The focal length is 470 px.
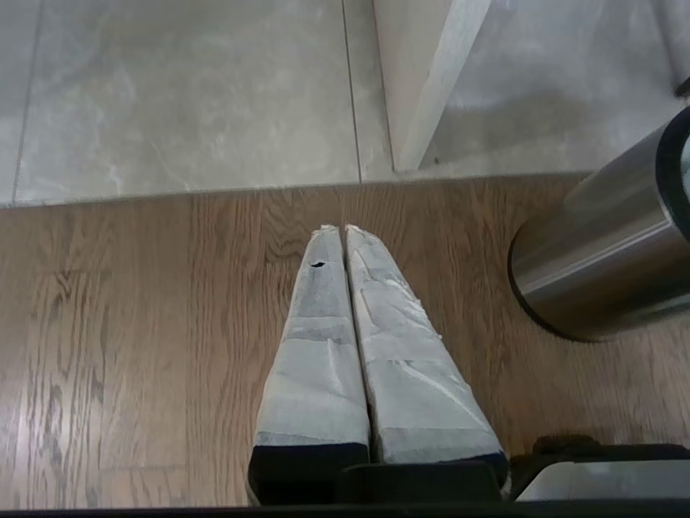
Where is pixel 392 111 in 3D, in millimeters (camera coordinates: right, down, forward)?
(79, -254, 816)

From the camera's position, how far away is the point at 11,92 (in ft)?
2.729

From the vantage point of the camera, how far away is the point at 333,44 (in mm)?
914

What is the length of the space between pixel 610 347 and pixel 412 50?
0.543 meters

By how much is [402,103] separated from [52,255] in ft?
2.042

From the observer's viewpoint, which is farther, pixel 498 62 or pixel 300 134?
pixel 498 62

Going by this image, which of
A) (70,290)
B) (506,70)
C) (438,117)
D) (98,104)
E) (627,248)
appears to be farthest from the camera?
(506,70)

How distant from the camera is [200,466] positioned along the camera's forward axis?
0.659m

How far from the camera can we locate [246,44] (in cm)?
90.2

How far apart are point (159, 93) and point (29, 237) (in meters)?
0.350

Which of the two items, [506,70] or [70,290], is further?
[506,70]

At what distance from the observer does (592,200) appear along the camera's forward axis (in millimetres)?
587

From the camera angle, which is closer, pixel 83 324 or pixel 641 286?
pixel 641 286

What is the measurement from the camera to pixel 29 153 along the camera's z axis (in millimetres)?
794

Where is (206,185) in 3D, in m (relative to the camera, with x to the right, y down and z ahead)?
(-0.243, -0.128, 0.800)

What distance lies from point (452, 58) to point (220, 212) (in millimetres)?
436

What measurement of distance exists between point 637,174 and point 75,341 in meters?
0.784

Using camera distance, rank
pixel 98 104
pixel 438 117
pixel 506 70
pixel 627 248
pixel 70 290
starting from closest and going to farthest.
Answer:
pixel 627 248
pixel 438 117
pixel 70 290
pixel 98 104
pixel 506 70

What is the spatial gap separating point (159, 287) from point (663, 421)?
0.802 metres

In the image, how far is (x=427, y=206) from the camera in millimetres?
816

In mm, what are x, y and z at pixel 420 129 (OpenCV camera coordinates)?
(108, -188, 694)

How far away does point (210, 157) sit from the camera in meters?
0.819

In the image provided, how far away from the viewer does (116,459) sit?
0.651 metres
